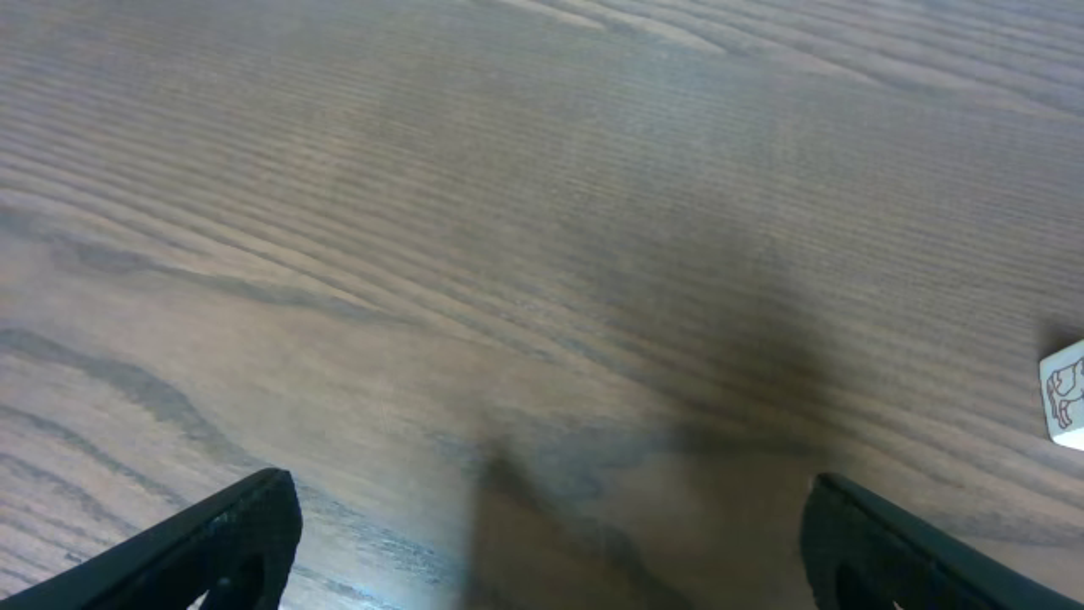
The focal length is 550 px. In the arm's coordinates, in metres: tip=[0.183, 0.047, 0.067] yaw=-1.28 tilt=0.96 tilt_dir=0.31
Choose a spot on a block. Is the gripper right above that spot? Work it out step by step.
Block: pixel (1056, 365)
Spot straight below the gripper: (546, 546)
Error right in the picture: about 0.169 m
Error up in the picture: about 0.055 m
Picture right, in the arm's axes = (cos(yaw), sin(yaw)) = (cos(-1.28), sin(-1.28)) = (0.287, -0.958)
Picture up, in the arm's axes = (-sin(yaw), cos(yaw)) = (0.958, 0.287)
Move = error right * picture right + error up * picture up = 0.169 * (0.287, -0.958) + 0.055 * (0.958, 0.287) = (0.101, -0.146) m
New position = tip + move = (0.183, 0.047) + (0.101, -0.146) = (0.284, -0.099) m
Length of the move = sqrt(0.101^2 + (-0.146)^2) = 0.178 m
Lined up (within 0.02 m)? 0.178 >= 0.02, so no
